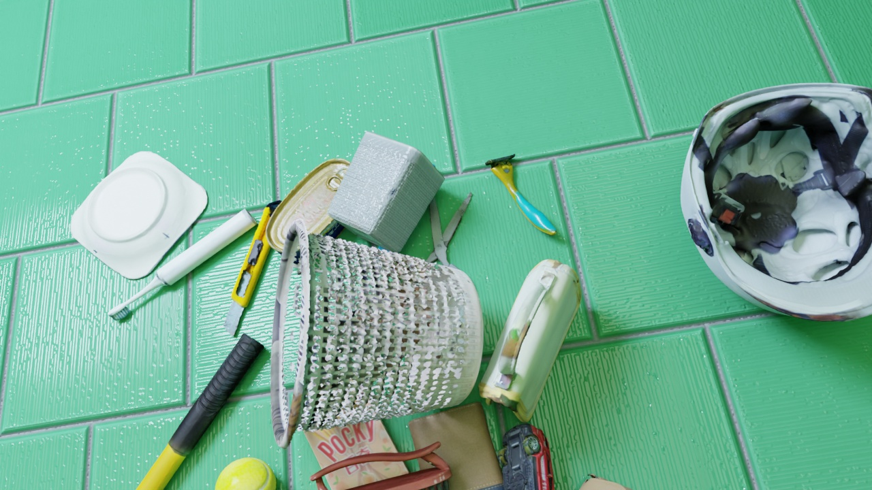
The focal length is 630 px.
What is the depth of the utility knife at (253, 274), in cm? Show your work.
Edge pixels: (277, 200), (227, 331)
True span parallel to the image plane ≈ 18.3 cm
Span in the image = √((277 - 227)² + (331 - 200)²) = 140 px
Distance = focal length · true span / span in the image = 630 · 18.3 / 140 = 82.3 cm
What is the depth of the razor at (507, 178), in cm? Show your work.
Edge pixels: (498, 157), (555, 233)
True span parallel to the image plane ≈ 12.1 cm
Span in the image = √((555 - 498)² + (233 - 157)²) = 95 px
Distance = focal length · true span / span in the image = 630 · 12.1 / 95 = 80.2 cm
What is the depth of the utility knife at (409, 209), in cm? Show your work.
Edge pixels: (428, 159), (376, 246)
True span parallel to the image plane ≈ 13.1 cm
Span in the image = √((428 - 376)² + (246 - 159)²) = 101 px
Distance = focal length · true span / span in the image = 630 · 13.1 / 101 = 81.7 cm
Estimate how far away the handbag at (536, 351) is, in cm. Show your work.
Edge pixels: (563, 263), (503, 404)
True span parallel to the image plane ≈ 16.1 cm
Span in the image = √((563 - 503)² + (404 - 263)²) = 153 px
Distance = focal length · true span / span in the image = 630 · 16.1 / 153 = 66.3 cm
